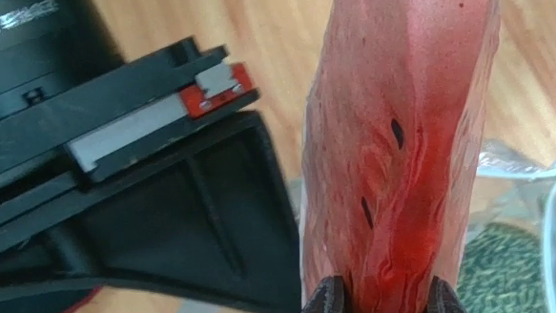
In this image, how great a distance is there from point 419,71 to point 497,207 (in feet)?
1.020

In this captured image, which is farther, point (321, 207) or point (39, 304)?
point (39, 304)

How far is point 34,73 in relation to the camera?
0.533ft

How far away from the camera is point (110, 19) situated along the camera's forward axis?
576mm

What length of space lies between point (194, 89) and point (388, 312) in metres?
0.078

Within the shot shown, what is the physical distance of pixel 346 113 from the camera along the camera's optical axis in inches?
4.81

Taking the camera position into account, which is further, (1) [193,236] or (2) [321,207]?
(1) [193,236]

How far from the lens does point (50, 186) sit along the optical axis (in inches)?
6.48

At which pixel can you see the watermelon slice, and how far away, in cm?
[404, 132], 11.0 cm

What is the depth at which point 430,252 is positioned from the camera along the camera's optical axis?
12.1 centimetres

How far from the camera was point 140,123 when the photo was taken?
0.537 feet

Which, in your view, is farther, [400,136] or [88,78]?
[88,78]

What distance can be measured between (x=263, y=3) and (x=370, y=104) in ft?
1.395

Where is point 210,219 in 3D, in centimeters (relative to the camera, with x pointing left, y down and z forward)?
(1.9, 1.9, 19.2)

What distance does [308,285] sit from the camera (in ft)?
0.541

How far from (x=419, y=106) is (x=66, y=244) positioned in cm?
10.8

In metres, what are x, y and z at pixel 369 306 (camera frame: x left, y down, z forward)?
(-0.020, 0.032, 0.130)

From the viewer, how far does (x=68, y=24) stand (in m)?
0.169
